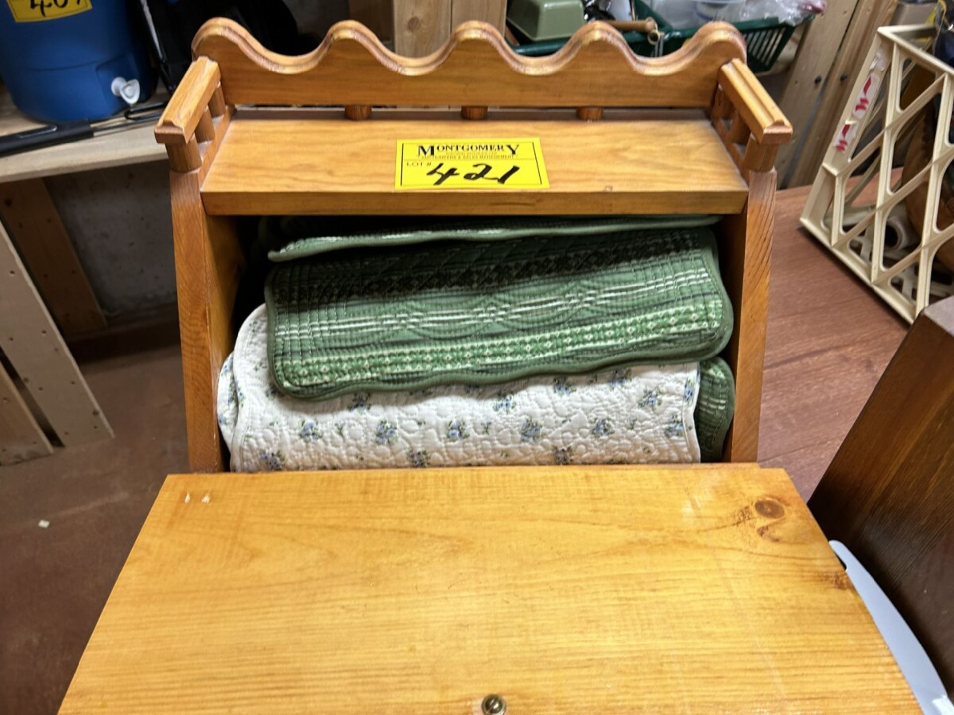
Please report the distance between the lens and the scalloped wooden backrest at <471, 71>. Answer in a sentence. The distance from the camera to the scalloped wooden backrest at <471, 71> is 77.9 centimetres.
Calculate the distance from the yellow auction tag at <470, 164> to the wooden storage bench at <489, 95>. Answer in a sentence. Measured in 3D, the distance from the yellow auction tag at <470, 164> to the wooden storage bench at <489, 95> is 8.2 centimetres.
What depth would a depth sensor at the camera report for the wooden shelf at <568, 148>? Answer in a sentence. The z-distance from the camera to the wooden shelf at <568, 148> is 78.3 centimetres.
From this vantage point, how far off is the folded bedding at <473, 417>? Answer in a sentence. The distance between the camera and the folded bedding at <473, 417> comes out to 79.8 centimetres.
